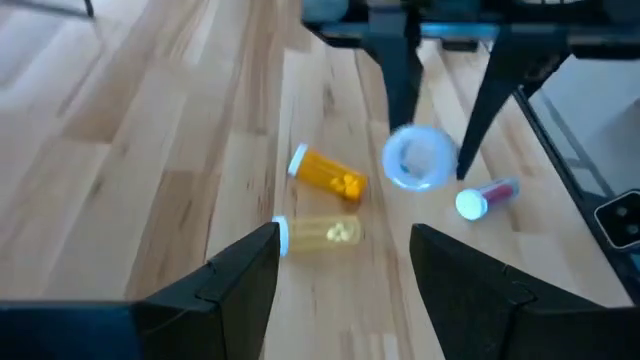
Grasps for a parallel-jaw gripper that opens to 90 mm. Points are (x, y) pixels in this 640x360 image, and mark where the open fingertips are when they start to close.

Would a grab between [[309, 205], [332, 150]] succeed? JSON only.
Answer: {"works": true}

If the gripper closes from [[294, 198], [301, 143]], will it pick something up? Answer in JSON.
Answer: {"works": true}

